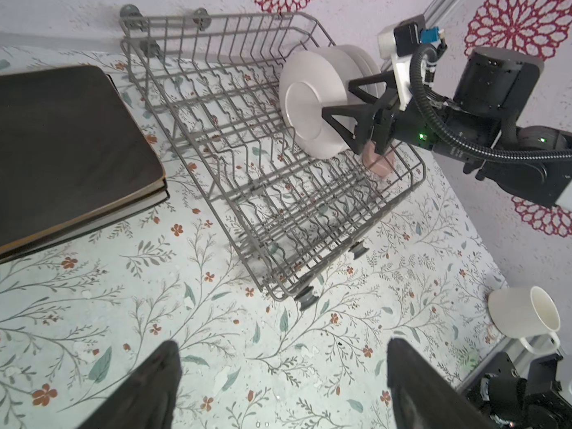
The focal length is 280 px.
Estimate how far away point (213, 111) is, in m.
0.519
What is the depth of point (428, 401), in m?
0.071
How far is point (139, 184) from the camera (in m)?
0.350
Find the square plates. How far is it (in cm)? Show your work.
Location: (28, 154)
Endpoints: (6, 75), (59, 244)
Apparent span = sqrt((59 - 6)^2 + (244 - 75)^2) = 177 px
Actual span ≈ 21.5 cm
Depth = focal length * actual span / apparent span = 280 * 21.5 / 177 = 34.0 cm
